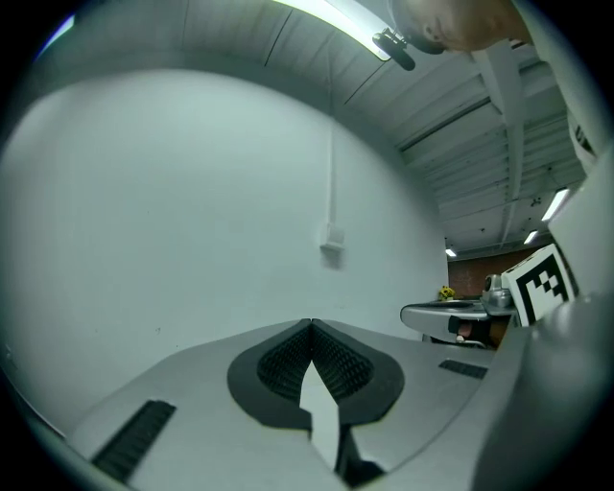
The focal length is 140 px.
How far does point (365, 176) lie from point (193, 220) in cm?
85.1

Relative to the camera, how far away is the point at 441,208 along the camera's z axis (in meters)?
1.749

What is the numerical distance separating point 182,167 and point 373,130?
1.402m

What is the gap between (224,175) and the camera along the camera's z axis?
41.1 cm

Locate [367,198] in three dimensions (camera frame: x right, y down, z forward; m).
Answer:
(0.323, -0.259, 0.743)

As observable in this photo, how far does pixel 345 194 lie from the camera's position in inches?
26.02

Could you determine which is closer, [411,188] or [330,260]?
[330,260]

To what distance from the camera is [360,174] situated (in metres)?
0.755

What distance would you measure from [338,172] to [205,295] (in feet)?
2.425

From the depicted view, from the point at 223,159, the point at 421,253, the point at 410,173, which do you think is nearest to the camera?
the point at 223,159

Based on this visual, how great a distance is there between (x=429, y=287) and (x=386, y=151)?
48.10 inches

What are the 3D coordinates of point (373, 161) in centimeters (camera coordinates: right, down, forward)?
(44.5, -58.2, 86.7)

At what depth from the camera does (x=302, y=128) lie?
610 mm

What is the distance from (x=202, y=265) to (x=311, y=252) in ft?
1.142

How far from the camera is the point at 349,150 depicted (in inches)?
29.82

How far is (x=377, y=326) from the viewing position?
2.055ft

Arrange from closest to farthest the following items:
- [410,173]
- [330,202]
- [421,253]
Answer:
1. [330,202]
2. [421,253]
3. [410,173]

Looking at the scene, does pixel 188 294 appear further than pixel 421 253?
No

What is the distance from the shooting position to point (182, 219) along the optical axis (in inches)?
13.25

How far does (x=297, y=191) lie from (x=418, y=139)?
159.2 centimetres

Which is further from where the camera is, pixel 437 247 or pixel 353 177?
pixel 437 247

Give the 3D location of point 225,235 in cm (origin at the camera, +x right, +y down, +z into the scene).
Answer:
(-24.4, -3.1, 39.2)

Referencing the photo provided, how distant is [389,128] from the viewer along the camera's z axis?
1076 millimetres
